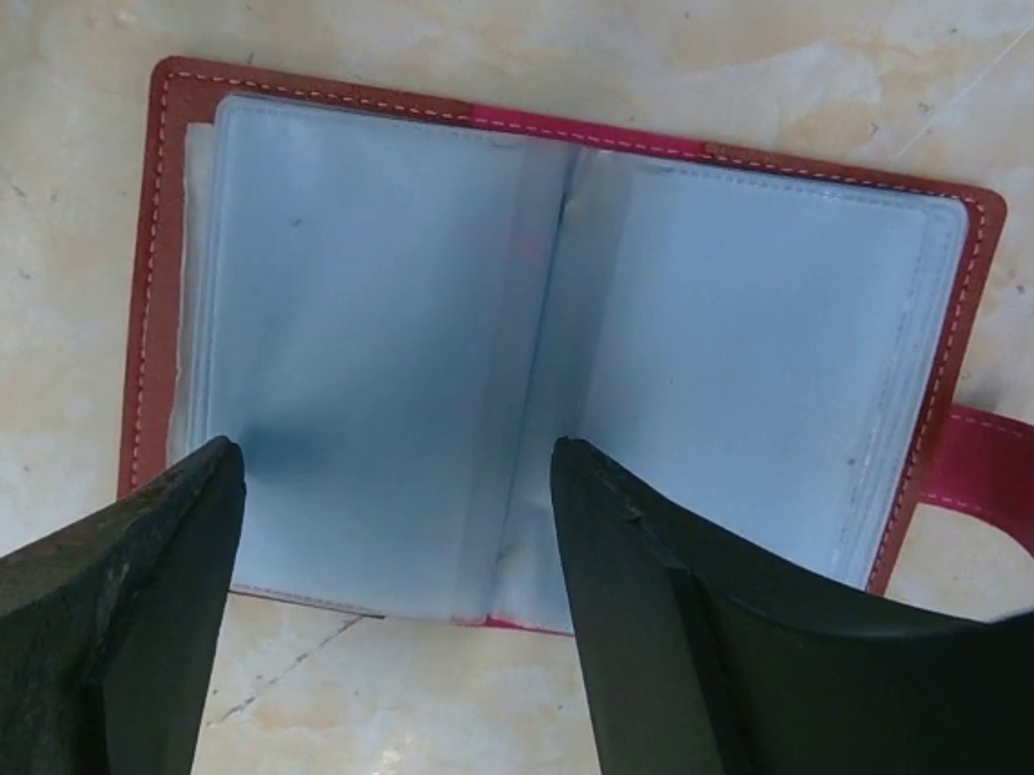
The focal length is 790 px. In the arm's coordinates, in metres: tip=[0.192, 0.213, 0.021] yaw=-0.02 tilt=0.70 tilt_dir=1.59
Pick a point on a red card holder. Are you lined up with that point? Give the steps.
Red card holder: pixel (989, 467)
Going straight down, the gripper lands at: (402, 442)
Gap right in the picture ≈ 0.114 m
Gap up in the picture ≈ -0.002 m
Picture right, in the arm's axes = (cos(yaw), sin(yaw)) = (cos(-0.02), sin(-0.02)) = (1.000, -0.020)
Picture up, in the arm's axes = (-sin(yaw), cos(yaw)) = (0.020, 1.000)
Move = gap right * picture right + gap up * picture up = 0.114 * (1.000, -0.020) + (-0.002) * (0.020, 1.000) = (0.114, -0.004) m
Target = tip + move = (0.192, 0.213) + (0.114, -0.004) = (0.306, 0.209) m
Length of the move = sqrt(0.114^2 + (-0.004)^2) = 0.114 m
Lined up (within 0.02 m)? 0.114 >= 0.02, so no
